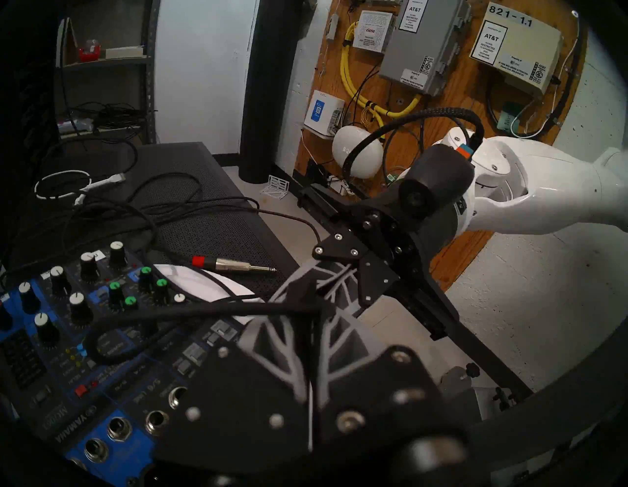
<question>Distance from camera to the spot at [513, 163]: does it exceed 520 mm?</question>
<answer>No</answer>
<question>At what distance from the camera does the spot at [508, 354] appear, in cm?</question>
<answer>88.1 cm</answer>
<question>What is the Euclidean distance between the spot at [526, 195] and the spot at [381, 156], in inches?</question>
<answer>34.8 in</answer>
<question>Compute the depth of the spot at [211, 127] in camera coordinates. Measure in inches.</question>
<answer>61.1 in</answer>
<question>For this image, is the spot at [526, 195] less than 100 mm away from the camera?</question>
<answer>No</answer>
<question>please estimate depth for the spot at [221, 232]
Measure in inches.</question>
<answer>12.2 in</answer>
